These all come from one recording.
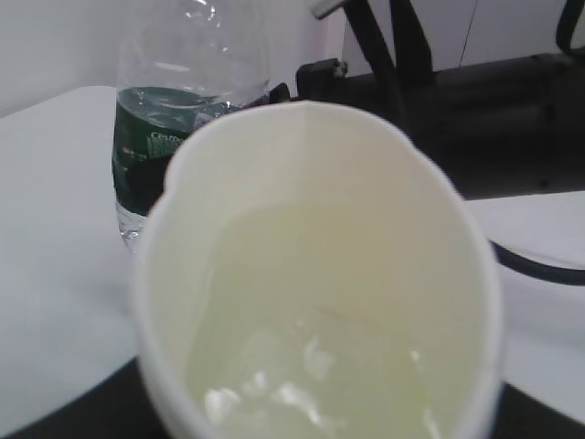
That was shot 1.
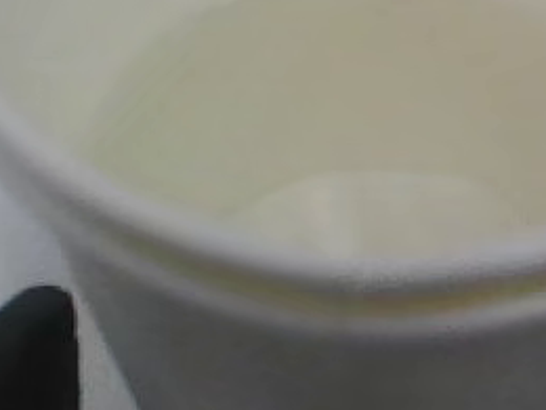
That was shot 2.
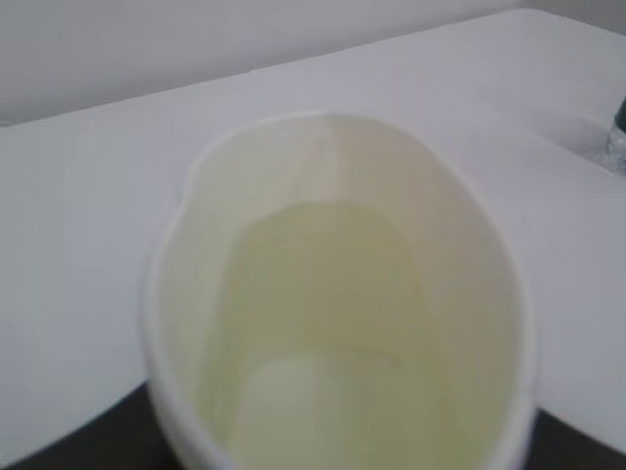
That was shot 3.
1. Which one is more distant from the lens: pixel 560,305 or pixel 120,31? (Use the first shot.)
Pixel 120,31.
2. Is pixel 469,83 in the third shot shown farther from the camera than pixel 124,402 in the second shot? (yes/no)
Yes.
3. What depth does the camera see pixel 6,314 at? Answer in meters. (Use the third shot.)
Approx. 0.232 meters.
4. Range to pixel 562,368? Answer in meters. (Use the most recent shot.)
Approx. 0.213 meters.
